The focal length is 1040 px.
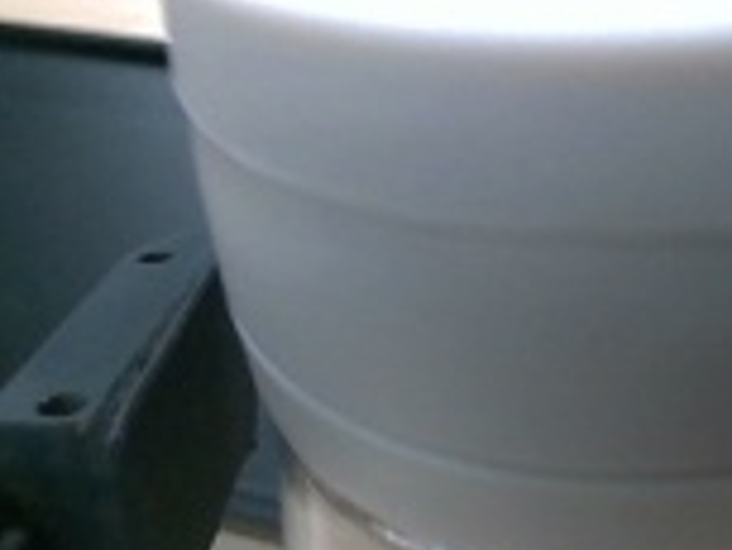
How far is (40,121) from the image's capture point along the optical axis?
0.46 meters

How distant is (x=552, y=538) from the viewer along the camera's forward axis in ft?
0.21

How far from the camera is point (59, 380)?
0.253 feet

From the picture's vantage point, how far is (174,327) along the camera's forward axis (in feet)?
0.27

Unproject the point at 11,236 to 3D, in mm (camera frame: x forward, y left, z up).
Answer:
(380, 123, 14)

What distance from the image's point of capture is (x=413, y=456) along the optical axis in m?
0.07

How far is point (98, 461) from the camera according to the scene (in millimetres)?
72

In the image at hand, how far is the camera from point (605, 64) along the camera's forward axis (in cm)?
5.1

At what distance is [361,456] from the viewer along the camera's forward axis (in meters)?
0.07

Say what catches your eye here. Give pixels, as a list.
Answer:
- jar (610, 212)
